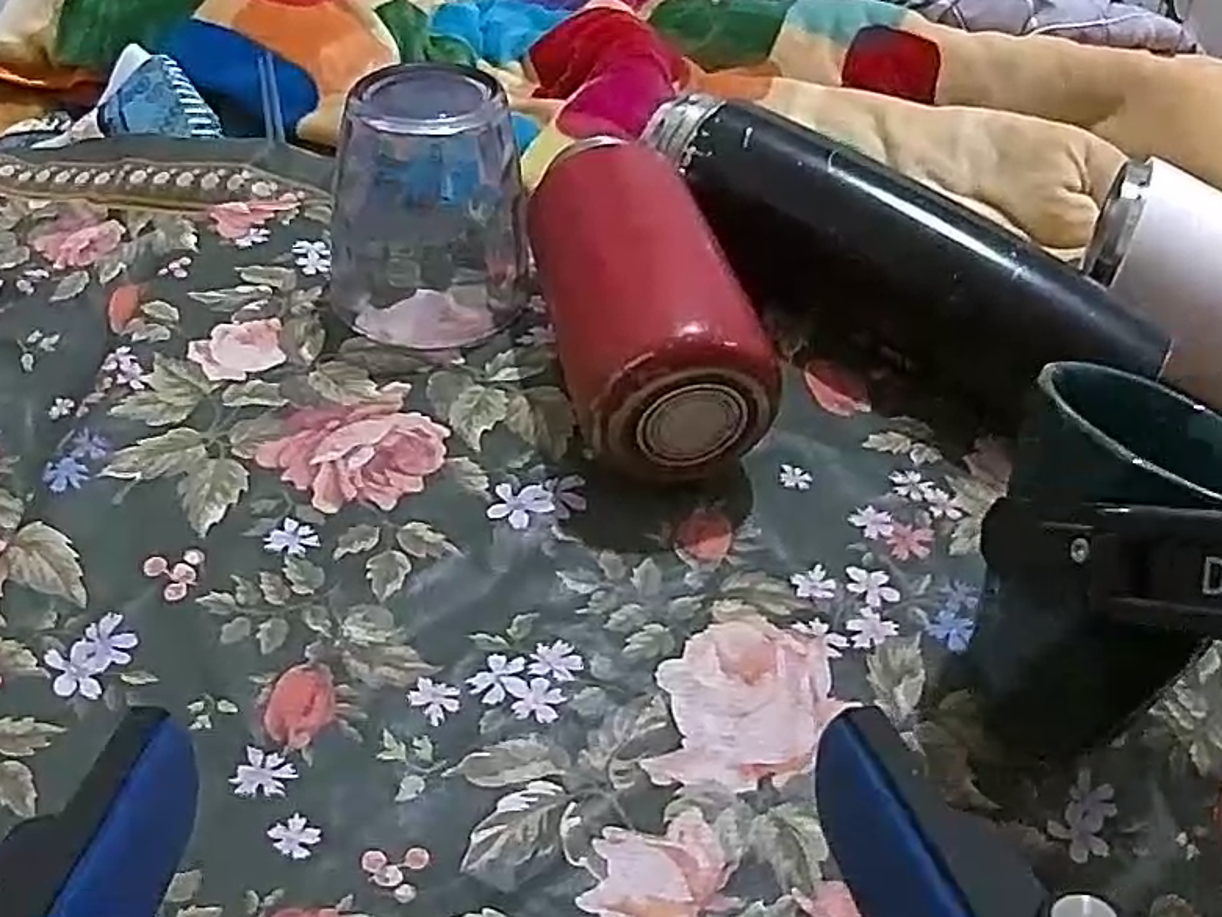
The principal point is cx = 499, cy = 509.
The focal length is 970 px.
Q1. Using a camera-centered coordinate system with x right, y down, z forward, where is the teal cup, in inches?
A1. (5.1, 1.9, 7.9)

Q2. Give me the signed offset of the red cylindrical flask from the camera along each of the axes x right, y down, z forward, in inches.
A2. (1.7, -1.0, 9.9)

